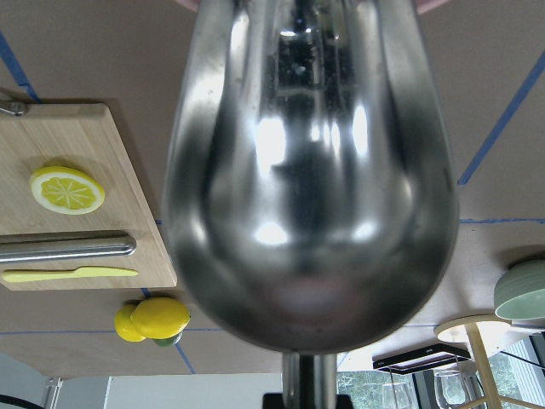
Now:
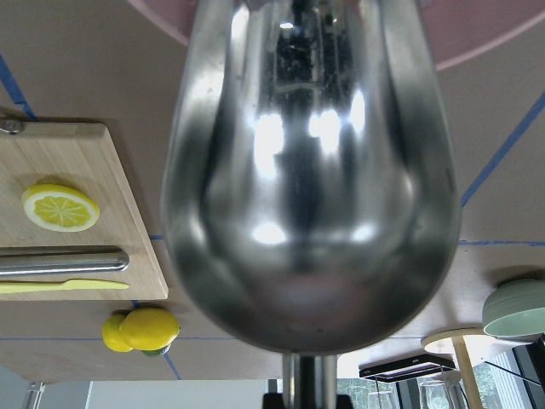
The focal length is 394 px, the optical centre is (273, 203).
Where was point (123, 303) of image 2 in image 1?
[134, 292]
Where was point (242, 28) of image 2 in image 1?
moved
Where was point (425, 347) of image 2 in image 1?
[438, 335]
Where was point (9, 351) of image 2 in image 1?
[27, 345]
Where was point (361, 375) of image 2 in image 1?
[375, 367]
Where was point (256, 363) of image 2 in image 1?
[269, 355]
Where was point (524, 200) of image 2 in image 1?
[529, 174]
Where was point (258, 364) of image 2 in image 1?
[271, 356]
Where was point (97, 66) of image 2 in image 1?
[95, 43]
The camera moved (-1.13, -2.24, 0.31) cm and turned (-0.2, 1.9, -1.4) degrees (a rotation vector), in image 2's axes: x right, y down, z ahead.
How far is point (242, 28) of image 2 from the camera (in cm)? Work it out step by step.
Same point in image 1: it moved, so can't triangulate
Depth by eye ≈ 11.0 cm
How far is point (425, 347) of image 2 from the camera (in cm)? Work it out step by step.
Same point in image 1: (438, 335)
Lens distortion: small
Without the rotation = (438, 335) rotated by (0.2, -1.9, 1.4) degrees = (419, 336)
Shift in y = 336 - 347 = -11 px
Pixels from centre = 336 - 203 = 133 px
Depth = (focal length × move down - pixels from centre × move ahead) / shift = (394 × (-2.24) - 133 × 0.31) / (-11) = (-882.56 - 41.23) / (-11) = -923.79 / (-11) = 84.0 cm
